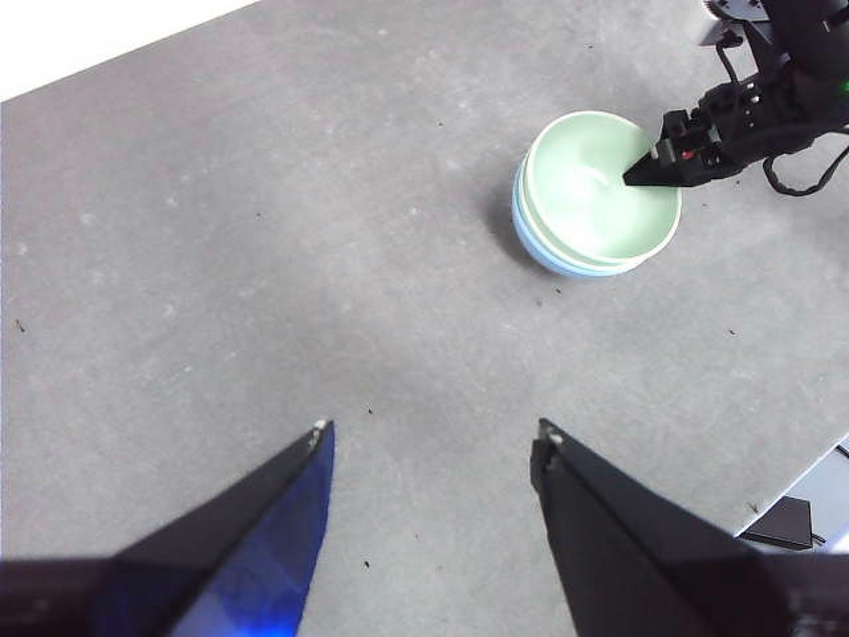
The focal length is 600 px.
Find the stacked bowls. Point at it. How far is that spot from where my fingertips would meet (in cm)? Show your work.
Where the fingertips would meet: pixel (434, 441), depth ≈ 13.3 cm
Stacked bowls: pixel (594, 197), depth ≈ 56.5 cm
Ahead = object depth - fingertip depth = 56.5 - 13.3 = 43.2 cm
Right of the fingertips ≈ 15.0 cm
Down from the fingertips ≈ -14.2 cm
Total distance = sqrt(ahead^2 + right^2 + down^2) = sqrt(43.2^2 + 15.0^2 + (-14.2)^2) = 47.9 cm
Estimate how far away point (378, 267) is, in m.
0.592
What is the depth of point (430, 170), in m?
0.650
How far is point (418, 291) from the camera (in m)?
0.582
